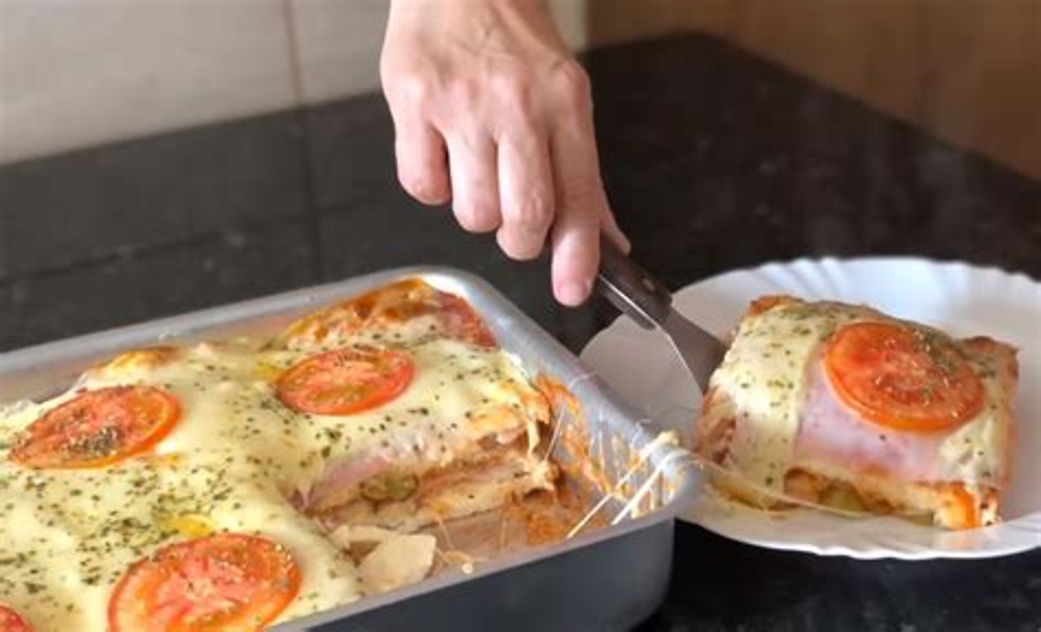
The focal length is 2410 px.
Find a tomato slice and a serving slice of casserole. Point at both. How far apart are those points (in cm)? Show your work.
Tomato slice: at (97, 429), depth ≈ 80.1 cm
Serving slice of casserole: at (862, 413), depth ≈ 78.5 cm
Offset across the image ≈ 25.1 cm
Depth offset = 80.1 - 78.5 = 1.6 cm
Distance = sqrt(offset across the image^2 + depth offset^2) = sqrt(25.1^2 + 1.6^2) = 25.2 cm
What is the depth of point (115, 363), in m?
0.84
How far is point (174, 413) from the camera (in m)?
0.80
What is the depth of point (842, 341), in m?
0.81
